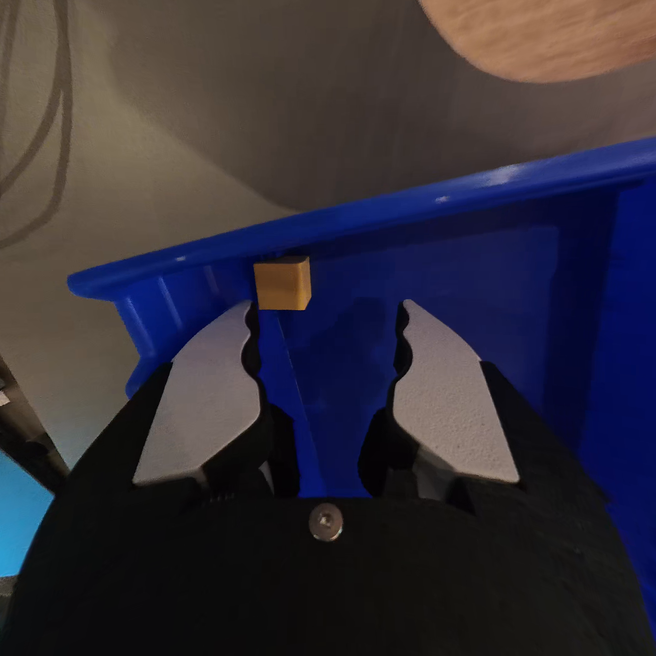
farther-by pixel column 24, row 398 vs pixel column 295, row 423	0.098 m
pixel column 382, row 471 depth (from camera)	0.218 m
viewer distance to pixel column 325, row 252	0.165 m
point-to-point distance pixel column 3, row 393–pixel column 357, row 357	0.364 m
estimated 3D distance, pixel column 295, row 423 to pixel column 382, row 471	0.079 m
lens-to-pixel column 357, row 357 distance	0.190 m
measured depth of pixel column 67, row 273	0.192 m
